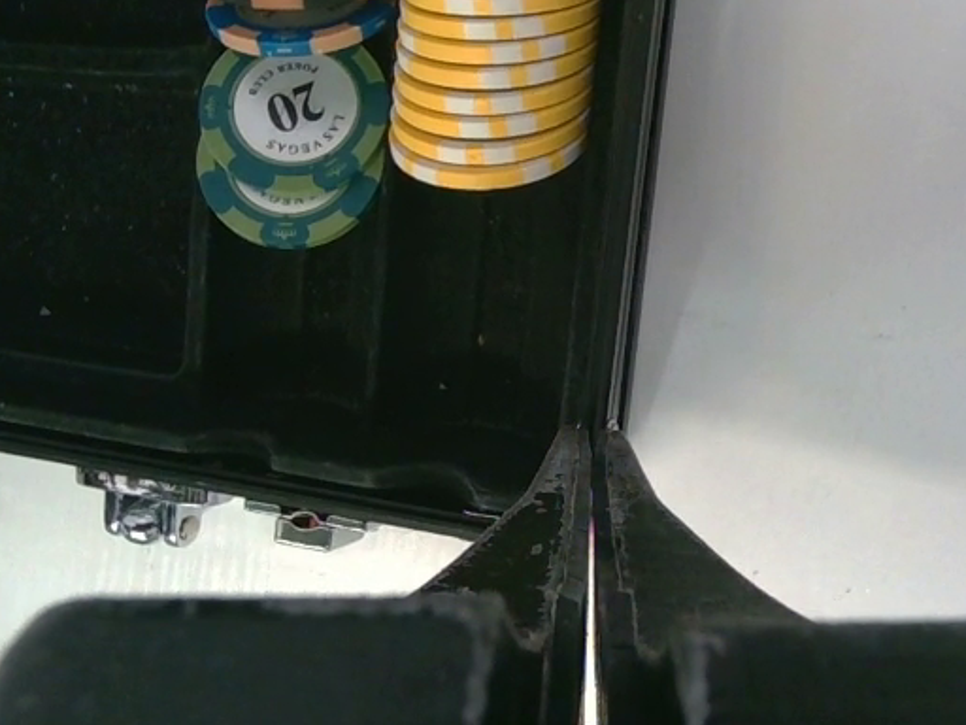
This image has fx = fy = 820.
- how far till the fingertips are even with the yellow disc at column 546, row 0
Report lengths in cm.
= 6.6
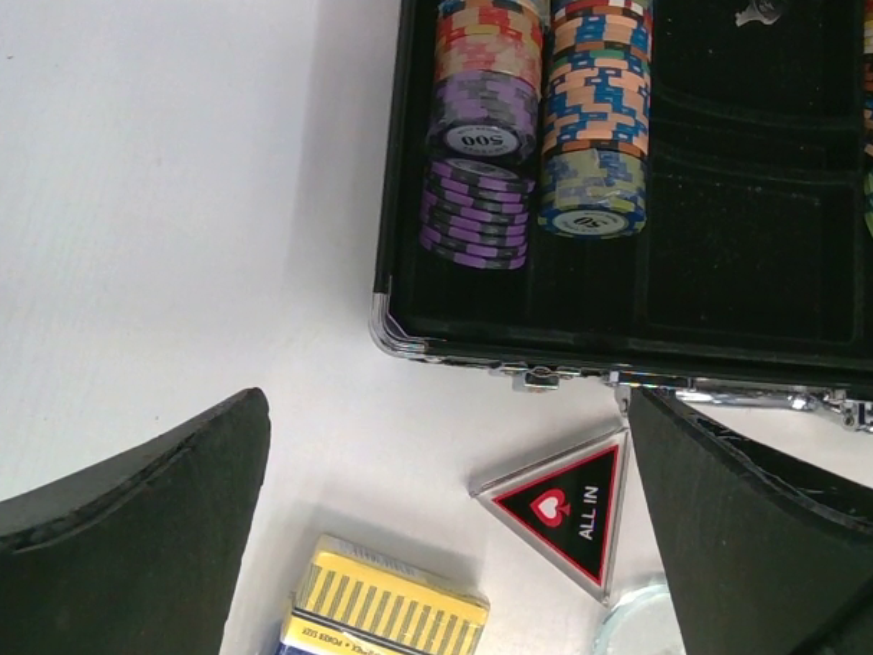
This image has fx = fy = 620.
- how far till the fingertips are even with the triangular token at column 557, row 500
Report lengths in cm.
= 2.1
